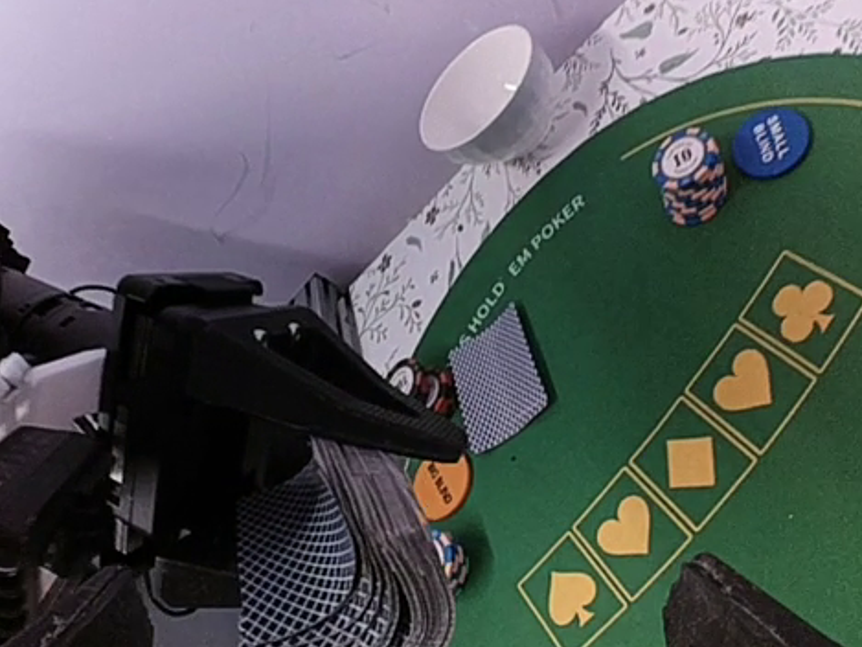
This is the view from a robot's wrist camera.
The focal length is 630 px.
Would moving the blue disc located at x=774, y=138 leftward in the camera view bring it horizontally closer to the orange disc located at x=440, y=484?
yes
If a detector's box for the blue disc located at x=774, y=138 landed squarely on the orange disc located at x=440, y=484, is the box displaced to the right or left of where it belongs?
left
